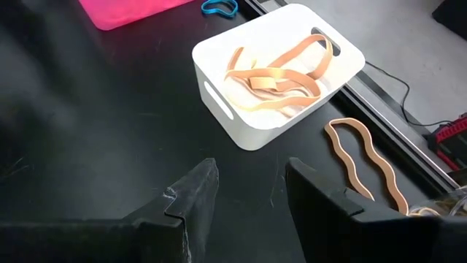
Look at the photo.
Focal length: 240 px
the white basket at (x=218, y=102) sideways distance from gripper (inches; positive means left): +1.1
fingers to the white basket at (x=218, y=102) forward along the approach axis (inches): 7.1
